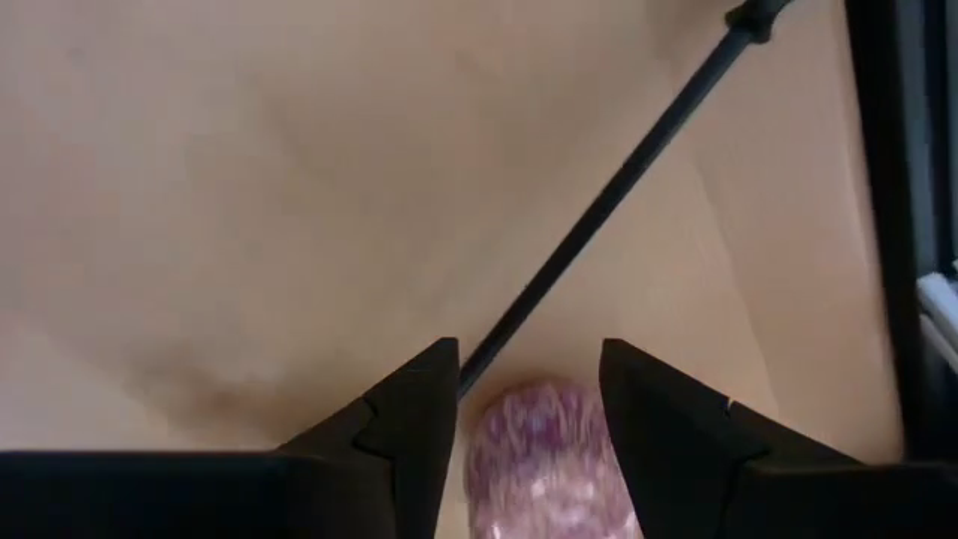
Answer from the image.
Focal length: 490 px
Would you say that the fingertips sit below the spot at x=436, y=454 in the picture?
no
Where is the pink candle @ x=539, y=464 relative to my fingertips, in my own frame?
right by 0.7cm / down by 4.8cm / forward by 2.1cm
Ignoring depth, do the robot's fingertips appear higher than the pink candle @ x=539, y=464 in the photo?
yes
